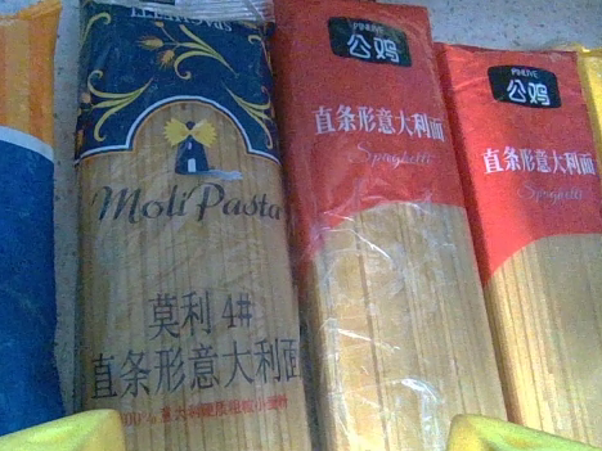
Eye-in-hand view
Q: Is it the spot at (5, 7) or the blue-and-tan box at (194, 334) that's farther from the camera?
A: Probably the spot at (5, 7).
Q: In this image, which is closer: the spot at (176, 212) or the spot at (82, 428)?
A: Looks like the spot at (82, 428).
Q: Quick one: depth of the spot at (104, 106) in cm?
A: Around 17.8 centimetres.
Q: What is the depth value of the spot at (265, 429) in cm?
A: The depth is 15.7 centimetres.
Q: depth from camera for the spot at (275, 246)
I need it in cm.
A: Somewhere near 18.2 centimetres.
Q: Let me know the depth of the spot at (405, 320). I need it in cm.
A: The depth is 18.8 centimetres.
